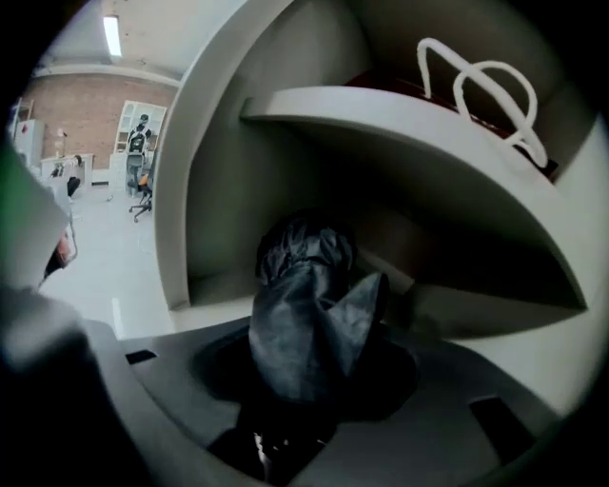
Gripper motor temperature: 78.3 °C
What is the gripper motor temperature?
The gripper motor temperature is 78.3 °C.

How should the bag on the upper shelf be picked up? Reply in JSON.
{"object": "bag on the upper shelf", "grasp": "close the gripper around both looped handles", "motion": "lift gently, then draw it out clear of the shelf"}

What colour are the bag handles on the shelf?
White

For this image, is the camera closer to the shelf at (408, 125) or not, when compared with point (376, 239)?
yes

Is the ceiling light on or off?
The ceiling light is on.

